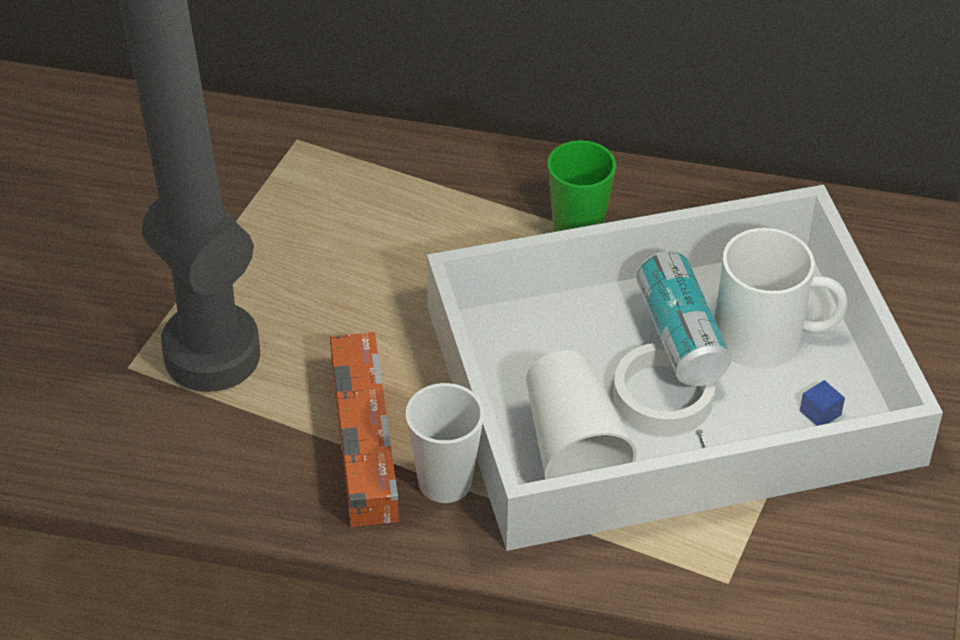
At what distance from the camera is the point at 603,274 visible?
2.097 metres

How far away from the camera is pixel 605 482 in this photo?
1855mm

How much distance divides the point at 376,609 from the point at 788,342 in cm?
95.0

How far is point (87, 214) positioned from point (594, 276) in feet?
1.703

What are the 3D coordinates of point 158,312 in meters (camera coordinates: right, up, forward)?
(-0.312, 0.007, 2.081)

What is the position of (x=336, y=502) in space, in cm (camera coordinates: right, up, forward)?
(-12.9, -16.4, 192.7)

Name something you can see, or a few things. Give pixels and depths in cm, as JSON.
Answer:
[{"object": "box", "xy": [363, 430], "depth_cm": 193.1}, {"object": "cup", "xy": [444, 439], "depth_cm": 193.6}]

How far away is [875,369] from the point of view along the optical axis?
201.7cm

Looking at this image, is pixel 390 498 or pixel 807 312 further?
pixel 807 312

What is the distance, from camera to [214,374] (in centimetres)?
199.0

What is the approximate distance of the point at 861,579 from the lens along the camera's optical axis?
1875 millimetres

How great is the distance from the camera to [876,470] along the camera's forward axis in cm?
194.6

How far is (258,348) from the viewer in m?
2.024

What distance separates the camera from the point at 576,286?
210.0cm

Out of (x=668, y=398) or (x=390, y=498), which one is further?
(x=668, y=398)

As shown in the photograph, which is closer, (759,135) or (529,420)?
(529,420)

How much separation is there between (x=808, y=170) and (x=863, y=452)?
0.681 meters

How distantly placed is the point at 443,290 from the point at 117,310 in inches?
12.95
